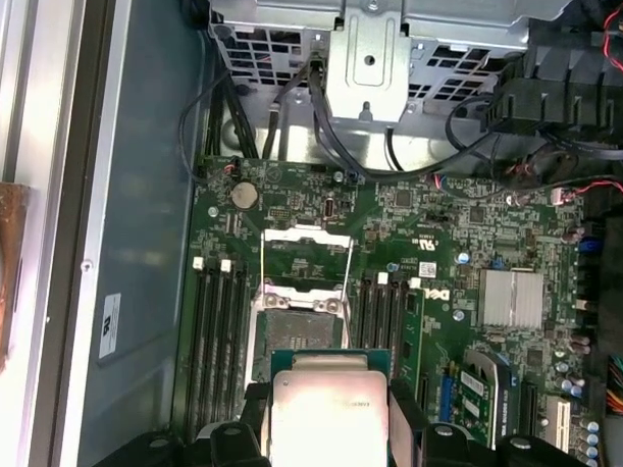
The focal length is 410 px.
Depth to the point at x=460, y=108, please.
33.6 cm
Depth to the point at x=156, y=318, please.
26.0 cm
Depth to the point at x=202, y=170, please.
30.8 cm
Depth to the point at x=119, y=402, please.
21.6 cm
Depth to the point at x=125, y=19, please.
16.5 cm
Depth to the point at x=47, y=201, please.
33.1 cm
